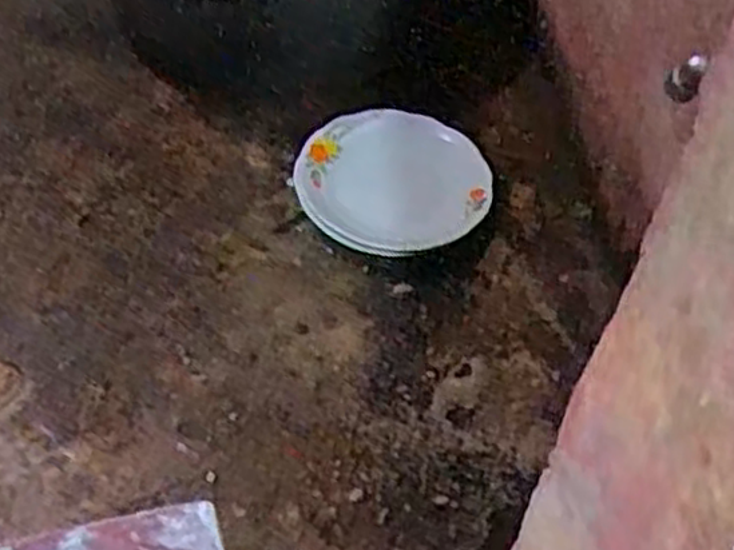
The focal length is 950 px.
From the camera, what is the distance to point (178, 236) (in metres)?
1.003

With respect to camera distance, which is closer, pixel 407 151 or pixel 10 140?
pixel 10 140

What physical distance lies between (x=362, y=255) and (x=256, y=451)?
0.256 metres

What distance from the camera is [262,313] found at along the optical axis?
93.2cm

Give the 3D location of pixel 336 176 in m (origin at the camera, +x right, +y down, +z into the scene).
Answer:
(-0.034, -0.107, 1.030)

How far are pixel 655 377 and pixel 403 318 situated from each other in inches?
24.46

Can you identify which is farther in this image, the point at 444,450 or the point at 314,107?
the point at 314,107

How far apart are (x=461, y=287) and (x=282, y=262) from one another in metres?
0.187

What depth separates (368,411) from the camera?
34.65 inches

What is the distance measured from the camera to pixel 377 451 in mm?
844

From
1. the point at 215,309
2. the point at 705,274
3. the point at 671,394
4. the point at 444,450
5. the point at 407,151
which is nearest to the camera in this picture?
the point at 705,274

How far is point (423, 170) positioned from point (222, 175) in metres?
0.221

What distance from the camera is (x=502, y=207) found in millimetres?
1029

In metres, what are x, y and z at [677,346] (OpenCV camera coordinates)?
(0.103, 0.024, 0.315)

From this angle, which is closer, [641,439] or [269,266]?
[641,439]

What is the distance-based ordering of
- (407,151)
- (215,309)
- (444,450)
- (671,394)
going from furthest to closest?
(407,151) > (215,309) > (444,450) > (671,394)

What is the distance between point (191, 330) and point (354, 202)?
229mm

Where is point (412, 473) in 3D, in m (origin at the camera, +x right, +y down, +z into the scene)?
(0.040, 0.174, 0.830)

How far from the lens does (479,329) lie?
952 millimetres

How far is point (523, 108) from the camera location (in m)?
1.080

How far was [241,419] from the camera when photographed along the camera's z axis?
854 mm

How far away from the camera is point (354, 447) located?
2.771 ft

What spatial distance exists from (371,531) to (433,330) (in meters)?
0.236
